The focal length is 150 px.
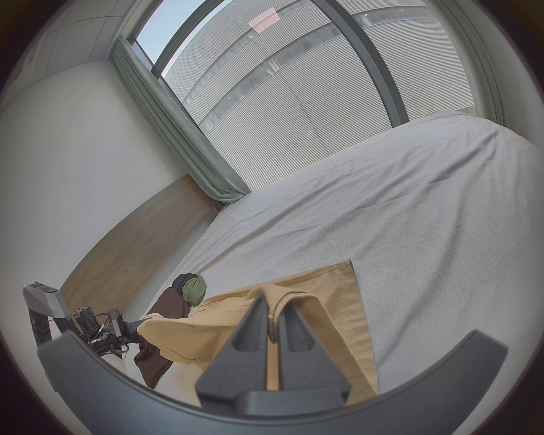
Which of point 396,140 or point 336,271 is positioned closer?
point 336,271

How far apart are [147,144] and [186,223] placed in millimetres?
827

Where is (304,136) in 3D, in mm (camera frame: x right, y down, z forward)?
(236, -590, 969)

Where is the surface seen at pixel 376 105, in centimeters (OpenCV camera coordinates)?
(69.9, -75.1, 69.7)

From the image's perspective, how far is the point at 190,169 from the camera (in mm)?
1158

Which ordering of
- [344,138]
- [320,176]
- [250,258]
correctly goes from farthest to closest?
[344,138], [320,176], [250,258]

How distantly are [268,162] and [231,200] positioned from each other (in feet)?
1.507

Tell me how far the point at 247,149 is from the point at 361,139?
0.873 meters

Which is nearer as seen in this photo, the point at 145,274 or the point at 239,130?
the point at 145,274

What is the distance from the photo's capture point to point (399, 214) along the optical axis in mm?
261

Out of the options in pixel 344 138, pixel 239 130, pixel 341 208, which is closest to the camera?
pixel 341 208

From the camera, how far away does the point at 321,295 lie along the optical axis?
22.9 cm

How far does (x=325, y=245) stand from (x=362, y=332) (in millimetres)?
206

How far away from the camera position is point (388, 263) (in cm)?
20.7

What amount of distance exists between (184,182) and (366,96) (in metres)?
1.555

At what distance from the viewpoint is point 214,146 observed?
3.835 feet

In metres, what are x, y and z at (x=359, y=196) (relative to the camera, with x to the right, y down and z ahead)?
(0.259, -0.063, 0.392)

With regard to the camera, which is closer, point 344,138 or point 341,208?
point 341,208

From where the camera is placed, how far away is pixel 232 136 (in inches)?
42.83

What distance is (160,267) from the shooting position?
0.843 meters

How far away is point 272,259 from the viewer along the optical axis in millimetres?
408

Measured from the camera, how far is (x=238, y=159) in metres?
1.197

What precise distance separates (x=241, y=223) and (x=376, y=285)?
67.6 centimetres
